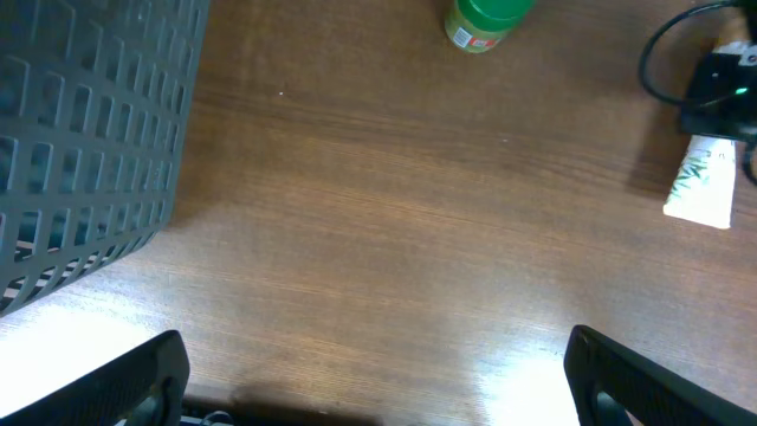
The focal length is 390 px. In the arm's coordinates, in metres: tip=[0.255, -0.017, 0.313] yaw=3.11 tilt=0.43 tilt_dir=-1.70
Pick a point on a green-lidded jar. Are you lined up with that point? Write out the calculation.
Green-lidded jar: pixel (481, 19)
Going straight down, the gripper lands at: (366, 237)
Offset right in the picture ≈ 0.102 m
Offset up in the picture ≈ 0.203 m
Picture right, in the arm's axes = (cos(yaw), sin(yaw)) = (cos(3.11), sin(3.11)) = (-1.000, 0.032)
Picture up, in the arm's axes = (-sin(yaw), cos(yaw)) = (-0.032, -1.000)
Move = offset right · picture right + offset up · picture up = 0.102 · (-1.000, 0.032) + 0.203 · (-0.032, -1.000) = (-0.108, -0.200) m
Target = tip + move = (0.255, -0.017) + (-0.108, -0.200) = (0.147, -0.217) m
Distance to move = √((-0.108)² + (-0.200)²) = 0.227 m
Lined up (within 0.02 m)? 0.227 ≥ 0.02, so no
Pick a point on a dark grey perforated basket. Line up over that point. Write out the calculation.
Dark grey perforated basket: pixel (101, 55)
Going straight down, the gripper lands at: (366, 237)
Offset right in the picture ≈ -0.162 m
Offset up in the picture ≈ 0.125 m
Picture right, in the arm's axes = (cos(yaw), sin(yaw)) = (cos(3.11), sin(3.11)) = (-1.000, 0.032)
Picture up, in the arm's axes = (-sin(yaw), cos(yaw)) = (-0.032, -1.000)
Move = offset right · picture right + offset up · picture up = -0.162 · (-1.000, 0.032) + 0.125 · (-0.032, -1.000) = (0.158, -0.130) m
Target = tip + move = (0.255, -0.017) + (0.158, -0.130) = (0.413, -0.147) m
Distance to move = √(0.158² + (-0.130)²) = 0.205 m
Lined up before the move (within 0.02 m)? 0.205 ≥ 0.02, so no
